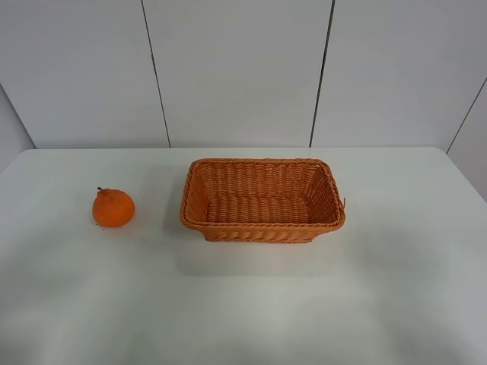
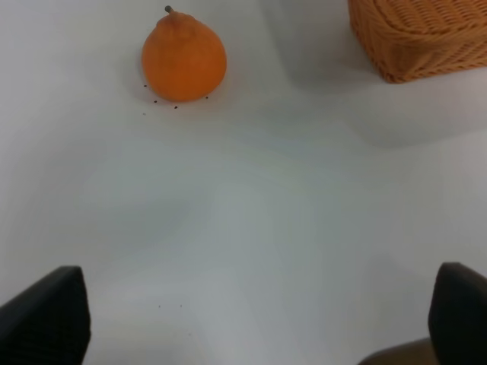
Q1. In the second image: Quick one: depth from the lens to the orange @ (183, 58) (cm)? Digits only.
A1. 42.4

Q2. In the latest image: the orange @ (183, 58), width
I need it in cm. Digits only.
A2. 8.0

